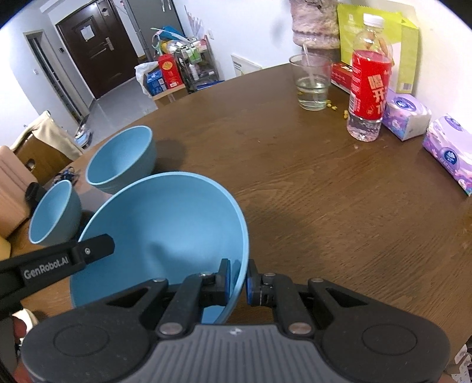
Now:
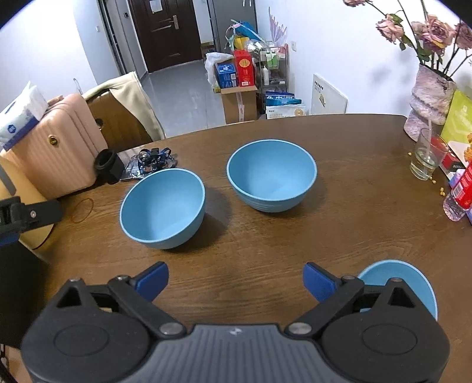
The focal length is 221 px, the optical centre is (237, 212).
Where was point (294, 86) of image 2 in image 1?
[222, 73]
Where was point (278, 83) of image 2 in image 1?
[208, 75]
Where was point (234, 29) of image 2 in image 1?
[158, 35]
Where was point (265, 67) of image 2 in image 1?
[189, 63]
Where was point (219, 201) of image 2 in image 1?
[99, 198]
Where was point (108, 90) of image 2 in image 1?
[31, 133]
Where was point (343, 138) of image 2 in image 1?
[220, 101]
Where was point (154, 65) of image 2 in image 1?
[100, 90]
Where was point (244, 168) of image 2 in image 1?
[111, 163]
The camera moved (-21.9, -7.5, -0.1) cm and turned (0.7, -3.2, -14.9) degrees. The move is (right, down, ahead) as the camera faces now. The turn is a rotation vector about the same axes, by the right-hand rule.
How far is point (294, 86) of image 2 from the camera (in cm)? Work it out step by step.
Match in image 1: (222, 73)
Lens distortion: too large to triangulate
Estimated depth ≈ 164.3 cm
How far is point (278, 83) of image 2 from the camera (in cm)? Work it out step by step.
Match in image 1: (208, 75)
Lens distortion: too large to triangulate
Estimated depth ≈ 177.6 cm
